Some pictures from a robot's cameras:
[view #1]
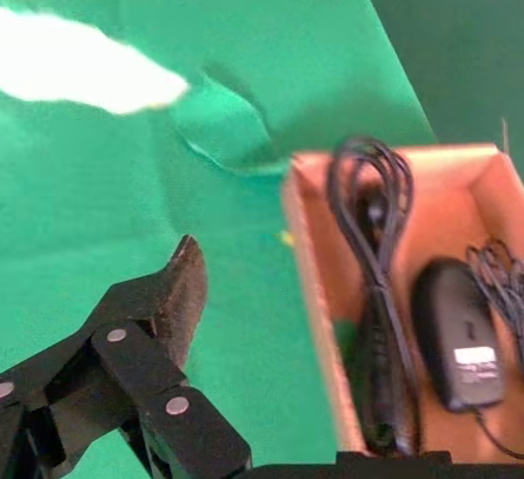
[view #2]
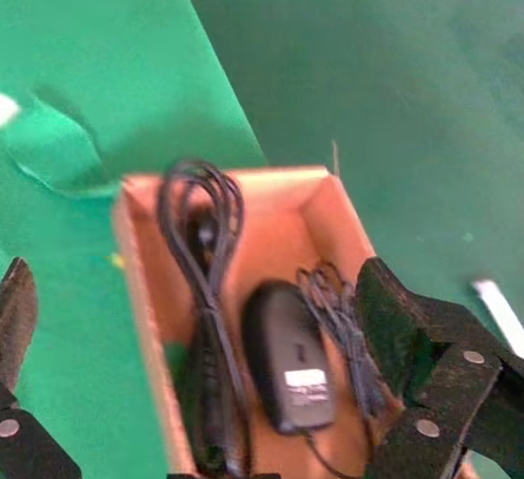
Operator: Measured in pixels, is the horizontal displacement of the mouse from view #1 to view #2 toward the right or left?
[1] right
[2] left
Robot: 2
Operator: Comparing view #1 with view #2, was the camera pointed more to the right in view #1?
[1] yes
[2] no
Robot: 2
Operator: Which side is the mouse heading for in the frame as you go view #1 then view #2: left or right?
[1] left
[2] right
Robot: 1
